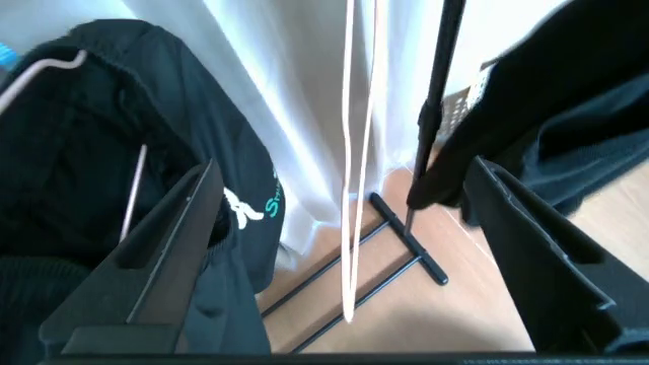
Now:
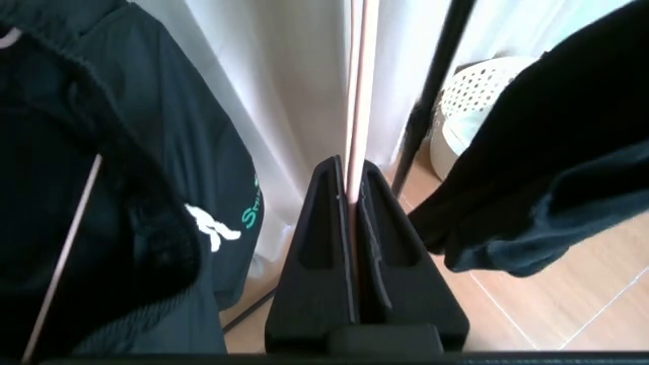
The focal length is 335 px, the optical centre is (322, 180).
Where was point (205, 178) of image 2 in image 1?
[227, 170]
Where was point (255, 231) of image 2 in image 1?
[278, 221]
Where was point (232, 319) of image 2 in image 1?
[265, 309]
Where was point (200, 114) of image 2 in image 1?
[221, 113]
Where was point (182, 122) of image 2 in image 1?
[204, 121]
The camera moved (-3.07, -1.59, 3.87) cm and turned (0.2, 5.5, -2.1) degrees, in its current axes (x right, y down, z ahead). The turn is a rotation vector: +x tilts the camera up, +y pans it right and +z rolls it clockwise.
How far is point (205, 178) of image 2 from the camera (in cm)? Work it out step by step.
Same point in image 1: (227, 170)
Lens distortion: small
Without the rotation = (227, 170) rotated by (-0.2, -5.5, 2.1) degrees = (192, 167)
Parallax in x = 192 - 205 = -13 px
Pixels from centre = 192 - 322 = -130 px
Depth = (focal length * move right - pixels from centre * move ahead) / parallax = (335 * (-3.07) - (-130) * 3.87) / (-13) = (-1028.45 - (-503.1)) / (-13) = -525.35 / (-13) = 40.4 cm
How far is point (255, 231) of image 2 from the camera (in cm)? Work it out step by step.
Same point in image 1: (278, 221)
Lens distortion: small
Without the rotation = (278, 221) rotated by (-0.2, -5.5, 2.1) degrees = (243, 221)
Parallax in x = 243 - 255 = -12 px
Pixels from centre = 243 - 322 = -79 px
Depth = (focal length * move right - pixels from centre * move ahead) / parallax = (335 * (-3.07) - (-79) * 3.87) / (-12) = (-1028.45 - (-305.73)) / (-12) = -722.72 / (-12) = 60.2 cm
